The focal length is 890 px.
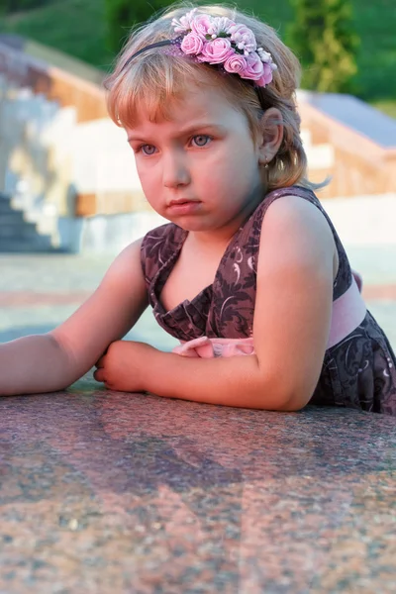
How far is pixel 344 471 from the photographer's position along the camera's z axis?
5.26ft

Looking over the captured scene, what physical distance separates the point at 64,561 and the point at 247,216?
1.26 metres

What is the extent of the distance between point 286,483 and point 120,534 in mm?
361

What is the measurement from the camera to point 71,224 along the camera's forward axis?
12.2 m

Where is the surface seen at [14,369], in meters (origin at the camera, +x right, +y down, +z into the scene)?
(-0.46, 0.18, 2.23)

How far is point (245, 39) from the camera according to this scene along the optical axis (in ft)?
7.25

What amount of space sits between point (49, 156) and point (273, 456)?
1142 cm

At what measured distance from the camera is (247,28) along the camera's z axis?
228 centimetres

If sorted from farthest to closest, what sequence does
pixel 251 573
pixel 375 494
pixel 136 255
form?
1. pixel 136 255
2. pixel 375 494
3. pixel 251 573

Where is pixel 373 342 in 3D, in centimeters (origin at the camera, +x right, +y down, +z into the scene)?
(47, 12, 239)

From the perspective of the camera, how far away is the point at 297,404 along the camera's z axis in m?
2.08

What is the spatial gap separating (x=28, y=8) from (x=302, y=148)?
2533 cm

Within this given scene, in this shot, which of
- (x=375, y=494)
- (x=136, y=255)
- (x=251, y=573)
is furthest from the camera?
(x=136, y=255)

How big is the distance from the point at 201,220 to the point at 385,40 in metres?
22.1

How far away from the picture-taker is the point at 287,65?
2375 mm

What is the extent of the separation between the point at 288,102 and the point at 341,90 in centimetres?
1526

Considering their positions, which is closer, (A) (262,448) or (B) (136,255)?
(A) (262,448)

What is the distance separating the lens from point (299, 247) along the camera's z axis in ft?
6.55

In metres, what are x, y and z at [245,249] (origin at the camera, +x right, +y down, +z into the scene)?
(0.11, -0.11, 2.18)

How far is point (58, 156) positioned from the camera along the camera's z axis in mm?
12578

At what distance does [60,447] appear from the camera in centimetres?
171

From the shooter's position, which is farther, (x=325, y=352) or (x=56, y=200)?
(x=56, y=200)

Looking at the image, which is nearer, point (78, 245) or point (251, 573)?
point (251, 573)
